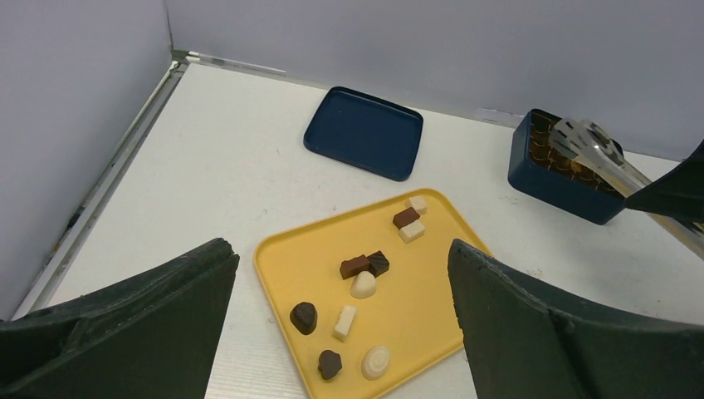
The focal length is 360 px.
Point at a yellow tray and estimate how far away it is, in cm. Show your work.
Location: (407, 319)
Endpoints: (352, 211), (419, 372)
Apparent size = sqrt((419 - 352)**2 + (372 - 211)**2) = 174 px
Real size ~ 22.3 cm
Distance = focal length * real size / apparent size = 360 * 22.3 / 174 = 46.1 cm
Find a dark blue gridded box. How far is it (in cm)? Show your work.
Location: (546, 176)
Endpoints: (517, 129), (591, 221)
Apparent size = sqrt((591 - 517)**2 + (221 - 129)**2) = 118 px
Real size ~ 20.8 cm
Distance = focal length * real size / apparent size = 360 * 20.8 / 118 = 63.5 cm
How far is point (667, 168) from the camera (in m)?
0.765
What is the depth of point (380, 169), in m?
0.582
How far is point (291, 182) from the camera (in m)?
0.531
